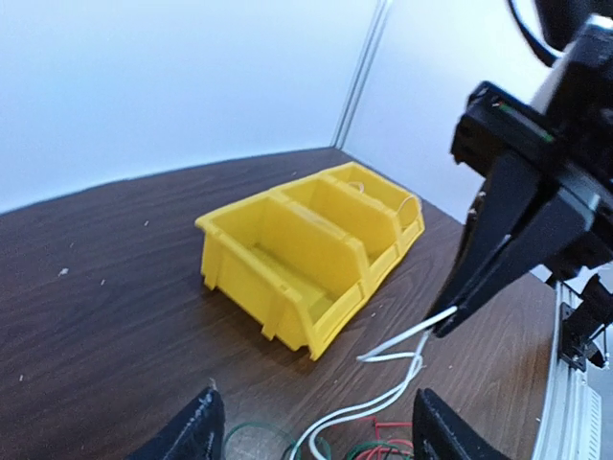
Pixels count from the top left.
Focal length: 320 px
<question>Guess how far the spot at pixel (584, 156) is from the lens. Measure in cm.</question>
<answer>10.1cm</answer>
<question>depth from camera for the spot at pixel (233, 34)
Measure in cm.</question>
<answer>49.8cm</answer>
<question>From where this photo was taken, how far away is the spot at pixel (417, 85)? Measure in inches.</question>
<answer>29.3in</answer>
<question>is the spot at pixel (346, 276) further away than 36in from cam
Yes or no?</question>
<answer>no</answer>
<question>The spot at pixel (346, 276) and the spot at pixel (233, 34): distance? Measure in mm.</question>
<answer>476mm</answer>
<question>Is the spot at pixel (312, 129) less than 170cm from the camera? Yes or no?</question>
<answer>yes</answer>
